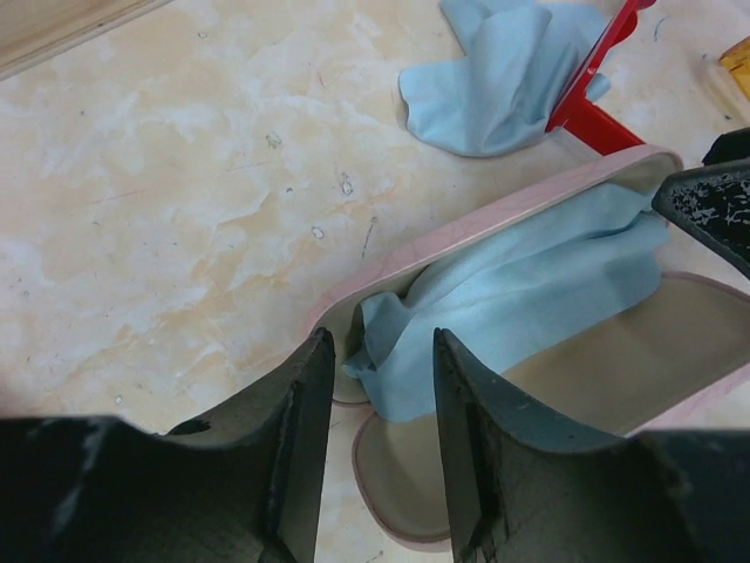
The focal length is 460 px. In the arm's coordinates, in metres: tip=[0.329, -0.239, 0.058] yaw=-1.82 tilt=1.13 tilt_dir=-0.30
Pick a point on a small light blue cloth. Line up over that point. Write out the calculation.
Small light blue cloth: at (513, 293)
Spot straight below the gripper: (380, 345)
Gap right in the picture ≈ 0.054 m
Gap up in the picture ≈ 0.022 m
Picture right, in the arm's axes = (cos(yaw), sin(yaw)) = (cos(-1.82), sin(-1.82)) = (-0.247, -0.969)
Picture up, in the arm's axes = (-sin(yaw), cos(yaw)) = (0.969, -0.247)
Move = gap right × picture right + gap up × picture up = 0.054 × (-0.247, -0.969) + 0.022 × (0.969, -0.247) = (0.008, -0.058) m
Goal = tip + move = (0.329, -0.239) + (0.008, -0.058) = (0.337, -0.297) m
Distance to move = √(0.008² + (-0.058)²) = 0.059 m
Lined up to begin with (within 0.02 m)? 0.059 ≥ 0.02, so no
